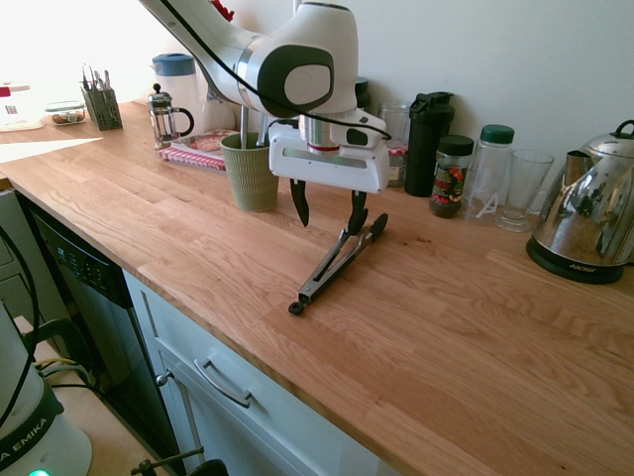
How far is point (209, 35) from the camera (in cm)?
50.3
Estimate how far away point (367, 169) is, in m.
0.59
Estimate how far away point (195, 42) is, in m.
0.50
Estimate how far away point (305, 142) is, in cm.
60.9
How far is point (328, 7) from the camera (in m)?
0.48
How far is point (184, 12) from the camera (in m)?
0.47
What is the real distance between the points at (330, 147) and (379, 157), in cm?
7.7
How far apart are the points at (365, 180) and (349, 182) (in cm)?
2.7
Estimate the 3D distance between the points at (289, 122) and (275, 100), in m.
0.15
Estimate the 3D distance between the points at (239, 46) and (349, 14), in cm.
14.6
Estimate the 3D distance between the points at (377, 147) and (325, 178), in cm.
10.3
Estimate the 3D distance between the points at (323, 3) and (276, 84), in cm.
12.8
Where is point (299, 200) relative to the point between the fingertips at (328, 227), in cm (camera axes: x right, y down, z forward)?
-5.1, -4.6, -1.9
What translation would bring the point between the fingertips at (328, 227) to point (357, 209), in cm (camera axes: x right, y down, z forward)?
4.6, -2.8, -5.7
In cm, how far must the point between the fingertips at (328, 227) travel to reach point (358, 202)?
8.9
